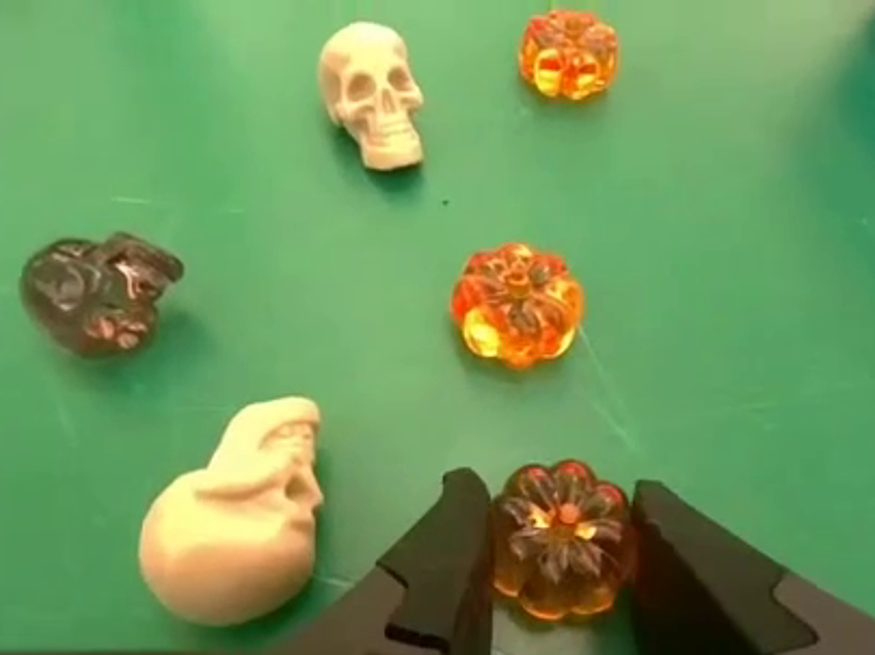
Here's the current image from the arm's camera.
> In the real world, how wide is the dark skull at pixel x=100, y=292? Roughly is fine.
21 mm
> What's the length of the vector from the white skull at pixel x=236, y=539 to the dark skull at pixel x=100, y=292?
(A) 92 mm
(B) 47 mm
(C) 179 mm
B
